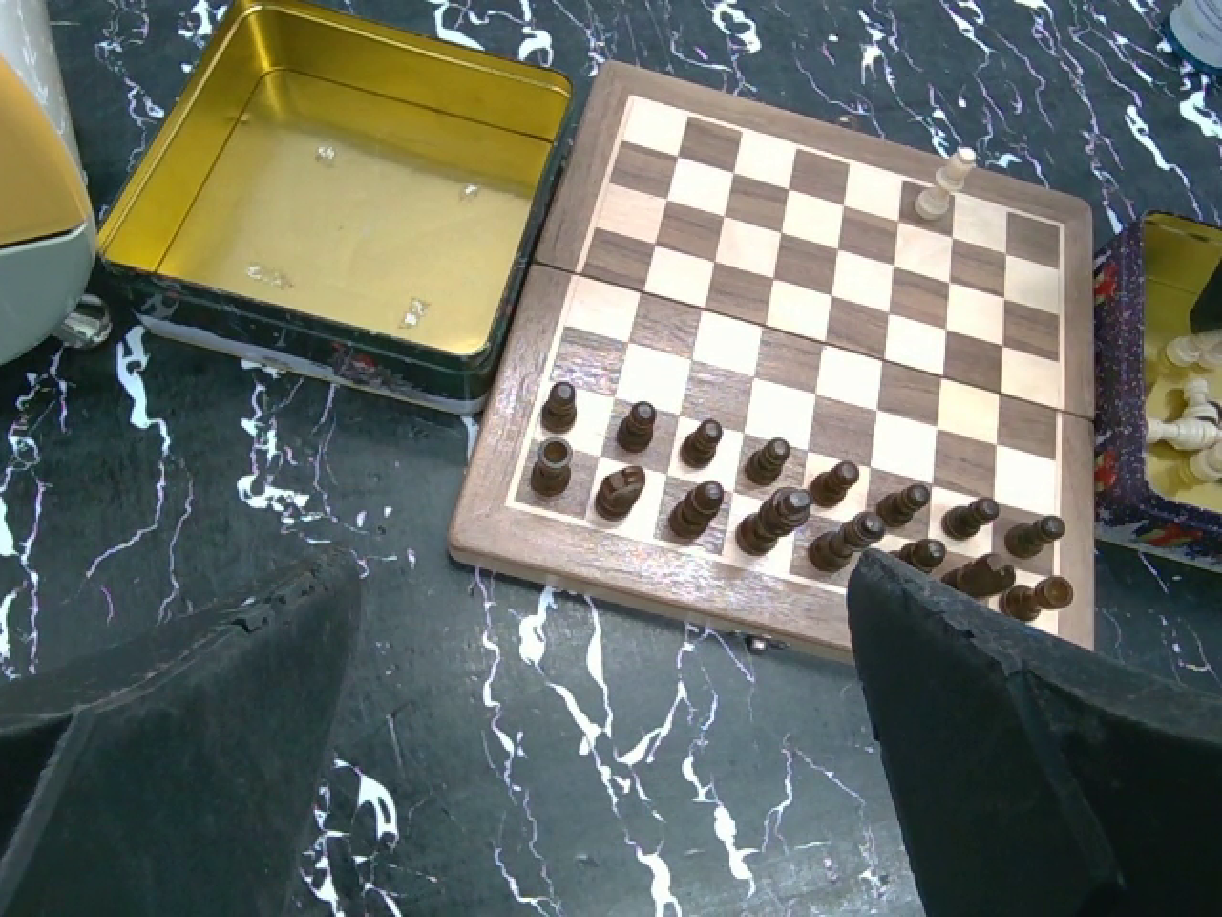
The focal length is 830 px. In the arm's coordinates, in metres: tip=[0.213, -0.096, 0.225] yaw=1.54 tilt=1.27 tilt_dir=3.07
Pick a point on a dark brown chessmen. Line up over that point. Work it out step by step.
Dark brown chessmen: pixel (776, 512)
Spot straight below the gripper: (528, 698)
Offset right in the picture ≈ 0.091 m
Offset up in the picture ≈ 0.067 m
Picture right, in the arm's axes = (cos(yaw), sin(yaw)) = (cos(1.54), sin(1.54)) = (0.031, 1.000)
Picture up, in the arm's axes = (-sin(yaw), cos(yaw)) = (-1.000, 0.031)
Move = offset right × picture right + offset up × picture up = 0.091 × (0.031, 1.000) + 0.067 × (-1.000, 0.031) = (-0.064, 0.093) m
New position = tip + move = (0.213, -0.096) + (-0.064, 0.093) = (0.149, -0.003) m
Distance to move = √((-0.064)² + 0.093²) = 0.113 m
Lined up to begin with (within 0.02 m)? 0.113 ≥ 0.02, so no
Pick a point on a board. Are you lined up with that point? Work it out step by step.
Board: pixel (814, 287)
Spot straight below the gripper: (528, 698)
Offset right in the picture ≈ 0.132 m
Offset up in the picture ≈ 0.199 m
Picture right, in the arm's axes = (cos(yaw), sin(yaw)) = (cos(1.54), sin(1.54)) = (0.031, 1.000)
Picture up, in the arm's axes = (-sin(yaw), cos(yaw)) = (-1.000, 0.031)
Move = offset right × picture right + offset up × picture up = 0.132 × (0.031, 1.000) + 0.199 × (-1.000, 0.031) = (-0.195, 0.138) m
New position = tip + move = (0.213, -0.096) + (-0.195, 0.138) = (0.018, 0.042) m
Distance to move = √((-0.195)² + 0.138²) = 0.239 m
Lined up (within 0.02 m)? 0.239 ≥ 0.02, so no
